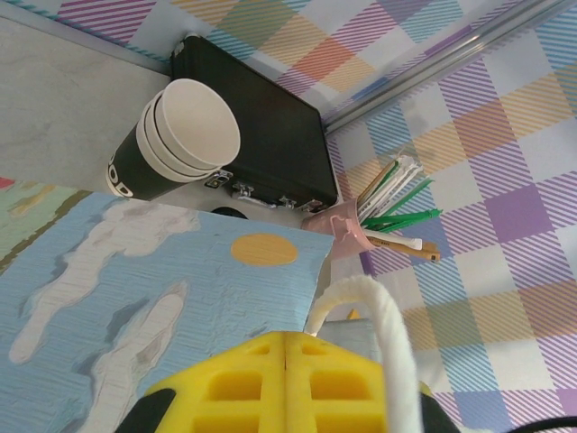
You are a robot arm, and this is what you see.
Would you say the black case at (279, 144) or the spot at (470, 220) is farther from the camera? Format: JSON
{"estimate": "spot at (470, 220)"}
Has the spot at (544, 378) got more than 290 millimetres of space between it and the camera? Format: JSON
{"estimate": true}
How far is the spot at (421, 375) from the black case at (279, 144)? (Unit: mm) Format: JSON
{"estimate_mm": 580}
